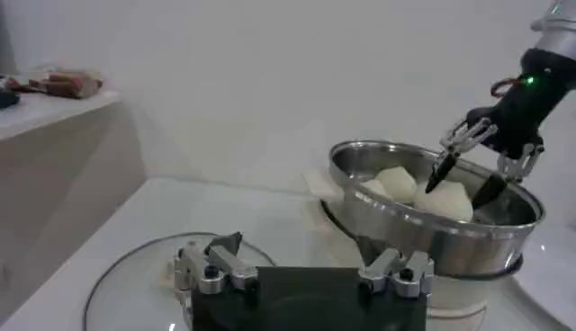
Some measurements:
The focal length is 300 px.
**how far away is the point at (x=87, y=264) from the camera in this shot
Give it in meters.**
approx. 0.481 meters

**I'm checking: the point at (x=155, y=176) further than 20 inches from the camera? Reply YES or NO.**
YES

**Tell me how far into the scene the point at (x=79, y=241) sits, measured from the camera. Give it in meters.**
approx. 0.891 meters

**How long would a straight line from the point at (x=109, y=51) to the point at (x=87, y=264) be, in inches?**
approx. 18.3 inches

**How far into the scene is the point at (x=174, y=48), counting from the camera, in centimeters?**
approx. 65.5 centimeters

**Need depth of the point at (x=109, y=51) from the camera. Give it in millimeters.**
approx. 665 millimeters

